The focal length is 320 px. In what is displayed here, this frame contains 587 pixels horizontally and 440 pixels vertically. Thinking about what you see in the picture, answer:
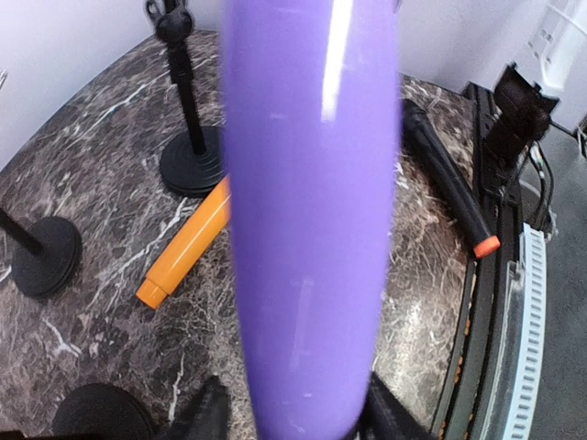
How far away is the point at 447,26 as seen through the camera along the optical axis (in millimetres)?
466

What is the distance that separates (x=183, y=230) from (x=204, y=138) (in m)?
0.140

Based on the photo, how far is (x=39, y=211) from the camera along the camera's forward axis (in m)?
0.343

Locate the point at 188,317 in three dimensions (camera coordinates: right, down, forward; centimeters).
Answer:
(-9.4, 9.3, 28.5)

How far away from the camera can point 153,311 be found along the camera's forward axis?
0.286 meters

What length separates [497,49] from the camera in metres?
0.452

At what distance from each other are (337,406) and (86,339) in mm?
308

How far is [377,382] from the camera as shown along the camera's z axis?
0.265ft

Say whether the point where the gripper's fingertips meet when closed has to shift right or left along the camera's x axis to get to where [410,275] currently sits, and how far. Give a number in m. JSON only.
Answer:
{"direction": "right", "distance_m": 0.129}

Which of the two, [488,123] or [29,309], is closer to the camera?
[29,309]

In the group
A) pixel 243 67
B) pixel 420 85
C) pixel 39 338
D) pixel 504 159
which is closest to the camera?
pixel 243 67

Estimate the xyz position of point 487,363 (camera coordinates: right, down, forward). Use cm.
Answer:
(21.0, 14.8, 25.8)

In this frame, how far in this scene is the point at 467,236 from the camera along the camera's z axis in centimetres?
32.4

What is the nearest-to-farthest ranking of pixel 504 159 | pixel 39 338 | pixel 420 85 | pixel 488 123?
pixel 39 338 → pixel 504 159 → pixel 488 123 → pixel 420 85

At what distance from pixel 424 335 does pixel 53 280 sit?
15.63 inches

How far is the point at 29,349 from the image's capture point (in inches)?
9.76

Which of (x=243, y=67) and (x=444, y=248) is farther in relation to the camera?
(x=444, y=248)

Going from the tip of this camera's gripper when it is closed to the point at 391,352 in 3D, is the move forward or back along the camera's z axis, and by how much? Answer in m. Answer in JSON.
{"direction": "forward", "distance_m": 0.178}

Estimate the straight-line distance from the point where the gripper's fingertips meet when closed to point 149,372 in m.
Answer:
0.225

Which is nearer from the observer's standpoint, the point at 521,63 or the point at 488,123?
the point at 521,63

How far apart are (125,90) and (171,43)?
1.054ft

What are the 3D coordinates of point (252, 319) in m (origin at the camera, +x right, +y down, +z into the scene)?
(-0.006, 0.018, 0.056)

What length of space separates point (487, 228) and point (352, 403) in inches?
12.86

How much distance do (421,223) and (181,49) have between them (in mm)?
316

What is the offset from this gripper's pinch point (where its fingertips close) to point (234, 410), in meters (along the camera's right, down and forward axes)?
(-0.048, 0.112, 0.148)

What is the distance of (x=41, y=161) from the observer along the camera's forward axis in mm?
392

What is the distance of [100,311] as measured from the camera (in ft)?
0.922
